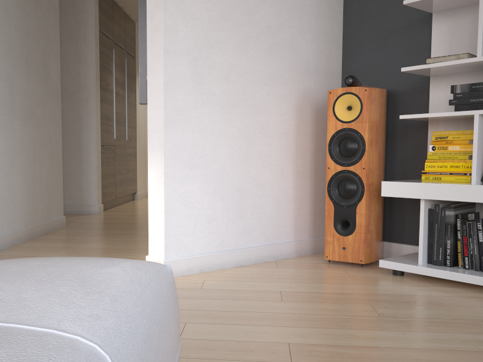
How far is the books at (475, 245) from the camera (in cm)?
267.5
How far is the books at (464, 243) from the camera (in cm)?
274.7
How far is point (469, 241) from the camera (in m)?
2.695
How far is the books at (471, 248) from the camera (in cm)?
269.8
